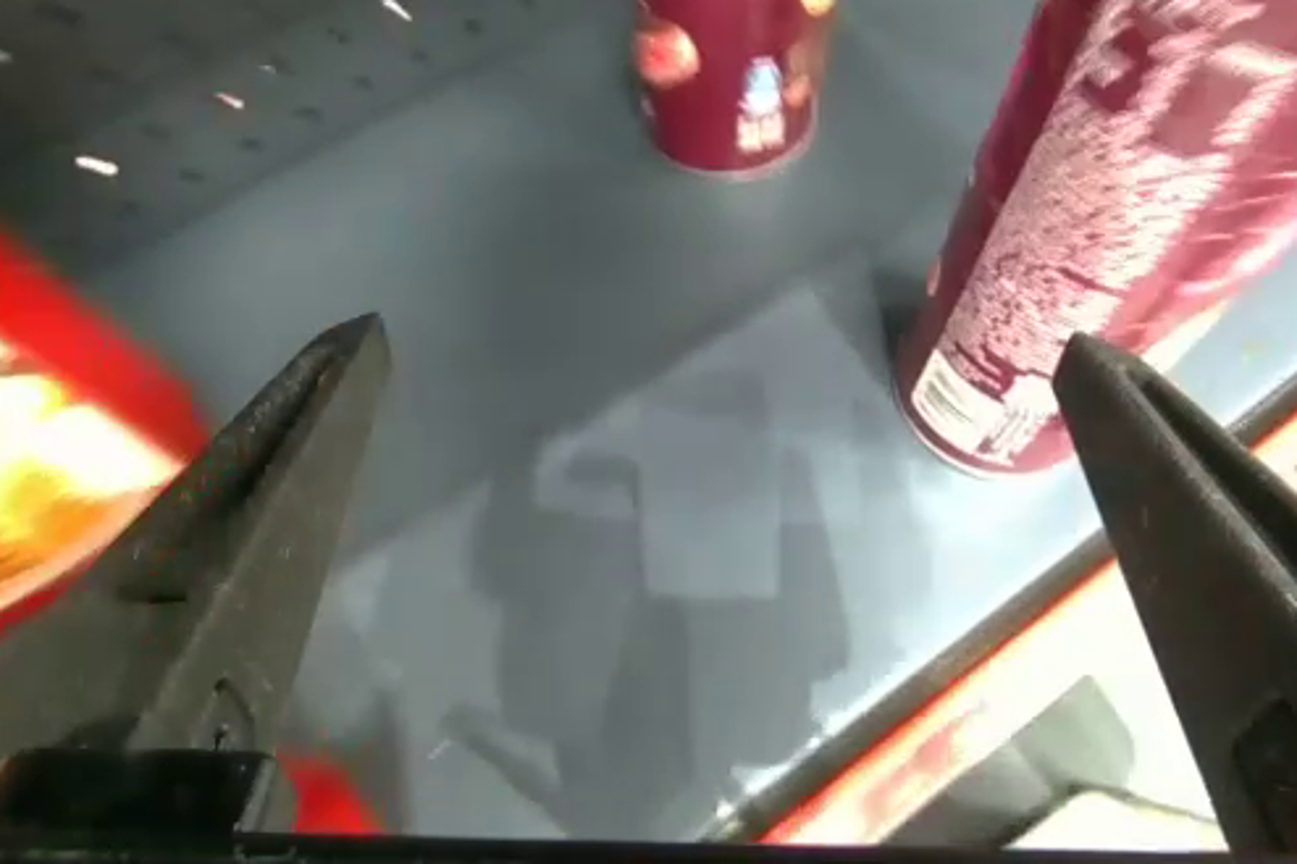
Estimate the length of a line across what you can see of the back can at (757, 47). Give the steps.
Physical size ≈ 6.5 cm
Endpoints: (636, 47), (825, 47)
Size in pixels = 825 - 636 = 189 px
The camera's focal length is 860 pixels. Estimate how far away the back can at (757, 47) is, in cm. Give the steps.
Distance = focal length · physical size / size in pixels = 860 · 6.5 / 189 = 29.6 cm
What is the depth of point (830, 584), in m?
0.260
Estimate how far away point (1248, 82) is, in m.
0.131
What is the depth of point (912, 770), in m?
0.241
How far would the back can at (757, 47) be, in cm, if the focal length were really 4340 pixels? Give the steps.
Distance = focal length · physical size / size in pixels = 4340 · 6.5 / 189 = 149.3 cm
